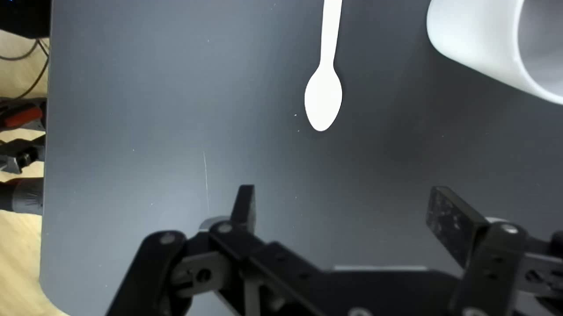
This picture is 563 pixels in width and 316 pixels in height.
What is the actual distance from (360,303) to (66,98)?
0.327m

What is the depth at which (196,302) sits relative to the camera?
15.73 inches

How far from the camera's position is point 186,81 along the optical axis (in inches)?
11.36

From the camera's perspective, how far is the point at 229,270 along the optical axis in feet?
0.369

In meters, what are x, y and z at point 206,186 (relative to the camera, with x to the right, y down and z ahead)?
(-0.079, 0.028, 0.331)

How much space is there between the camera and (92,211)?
1.149 ft

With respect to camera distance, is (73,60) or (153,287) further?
(73,60)

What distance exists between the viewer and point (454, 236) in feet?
0.450

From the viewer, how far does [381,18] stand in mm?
261

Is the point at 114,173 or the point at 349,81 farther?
the point at 114,173

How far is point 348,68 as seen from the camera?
278 mm

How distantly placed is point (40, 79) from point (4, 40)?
0.171 meters

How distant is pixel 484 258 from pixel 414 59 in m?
0.220

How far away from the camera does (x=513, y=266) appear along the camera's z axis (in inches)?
3.50

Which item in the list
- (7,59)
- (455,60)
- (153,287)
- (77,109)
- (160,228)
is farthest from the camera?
(7,59)

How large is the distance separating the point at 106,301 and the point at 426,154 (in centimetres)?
41.5

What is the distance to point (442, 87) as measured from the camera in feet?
0.920

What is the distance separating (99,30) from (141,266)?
0.256 m

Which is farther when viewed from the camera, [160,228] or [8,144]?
[8,144]

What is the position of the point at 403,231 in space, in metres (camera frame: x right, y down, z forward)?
(0.128, 0.077, 0.343)

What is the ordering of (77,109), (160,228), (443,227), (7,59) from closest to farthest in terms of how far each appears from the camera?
(443,227)
(77,109)
(160,228)
(7,59)

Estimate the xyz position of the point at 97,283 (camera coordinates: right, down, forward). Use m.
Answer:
(-0.226, 0.152, 0.394)

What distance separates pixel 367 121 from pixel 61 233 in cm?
35.5
